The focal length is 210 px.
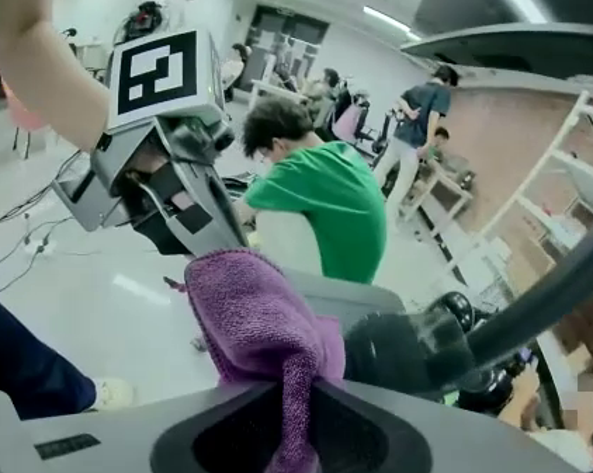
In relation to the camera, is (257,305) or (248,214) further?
(248,214)

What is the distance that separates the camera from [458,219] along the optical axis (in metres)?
2.365

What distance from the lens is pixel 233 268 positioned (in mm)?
108

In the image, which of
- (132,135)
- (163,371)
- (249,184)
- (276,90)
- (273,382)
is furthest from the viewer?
(276,90)

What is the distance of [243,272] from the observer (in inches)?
4.26

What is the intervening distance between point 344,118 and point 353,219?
226.9cm

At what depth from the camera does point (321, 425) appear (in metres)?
0.075

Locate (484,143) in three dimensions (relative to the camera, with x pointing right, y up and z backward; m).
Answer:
(2.503, 1.358, -2.283)

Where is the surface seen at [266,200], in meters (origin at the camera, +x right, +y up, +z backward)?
(-0.090, 0.110, -0.641)

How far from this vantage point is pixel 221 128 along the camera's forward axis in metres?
0.167

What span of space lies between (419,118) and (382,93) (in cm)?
293.8

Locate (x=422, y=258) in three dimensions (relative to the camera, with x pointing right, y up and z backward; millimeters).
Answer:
(1283, -199, -1978)

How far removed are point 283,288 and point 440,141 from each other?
297.7cm

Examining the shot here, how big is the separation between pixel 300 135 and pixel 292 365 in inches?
27.97

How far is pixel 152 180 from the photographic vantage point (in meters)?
0.135

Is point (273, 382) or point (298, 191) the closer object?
point (273, 382)

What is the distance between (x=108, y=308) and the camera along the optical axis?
2.106ft

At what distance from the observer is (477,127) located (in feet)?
8.150

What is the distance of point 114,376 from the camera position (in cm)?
47.2

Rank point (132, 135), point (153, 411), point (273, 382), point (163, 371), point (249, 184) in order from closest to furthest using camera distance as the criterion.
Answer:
point (153, 411) < point (273, 382) < point (132, 135) < point (163, 371) < point (249, 184)

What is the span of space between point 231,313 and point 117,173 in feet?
0.427

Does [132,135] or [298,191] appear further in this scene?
[298,191]

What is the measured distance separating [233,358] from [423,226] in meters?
3.232
